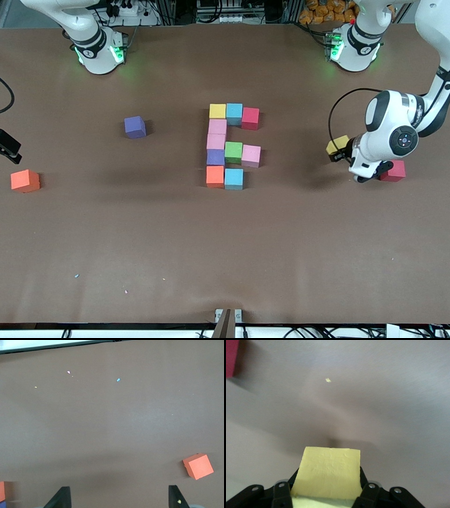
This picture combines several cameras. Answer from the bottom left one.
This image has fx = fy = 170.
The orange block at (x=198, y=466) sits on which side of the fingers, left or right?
right
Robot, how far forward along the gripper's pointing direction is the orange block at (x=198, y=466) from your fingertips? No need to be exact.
around 0.33 metres
